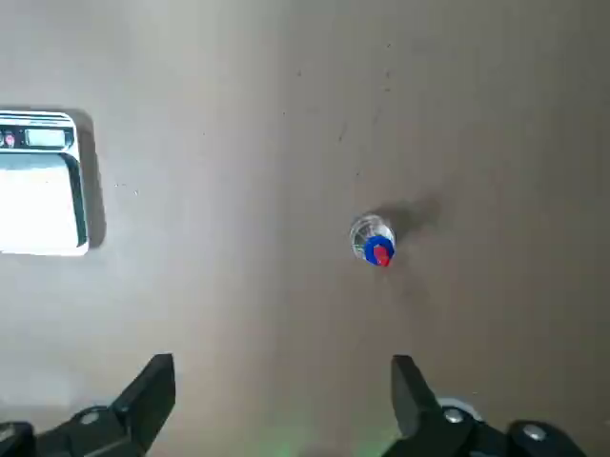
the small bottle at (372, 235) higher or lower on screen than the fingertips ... Higher
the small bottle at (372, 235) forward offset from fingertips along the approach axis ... 12.1 inches
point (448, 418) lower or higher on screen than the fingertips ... Lower
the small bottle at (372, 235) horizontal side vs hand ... Right
